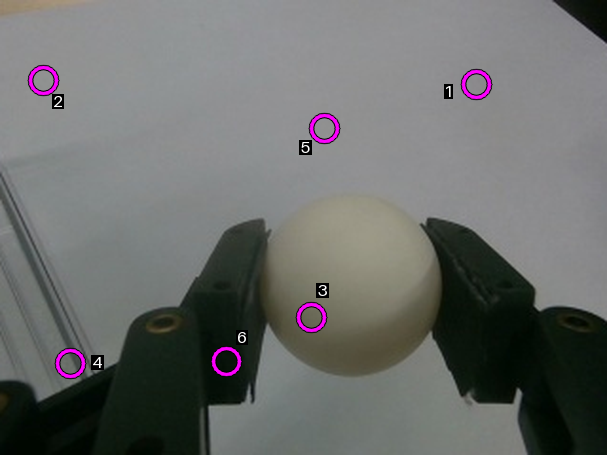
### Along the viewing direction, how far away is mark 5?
0.288 m.

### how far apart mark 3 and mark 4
0.154 m.

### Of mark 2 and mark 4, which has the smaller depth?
Mark 4.

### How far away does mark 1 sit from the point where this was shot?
0.354 m.

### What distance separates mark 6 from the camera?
0.073 m.

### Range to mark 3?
0.078 m.

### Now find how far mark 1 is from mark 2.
0.330 m.

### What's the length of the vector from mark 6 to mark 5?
0.236 m.

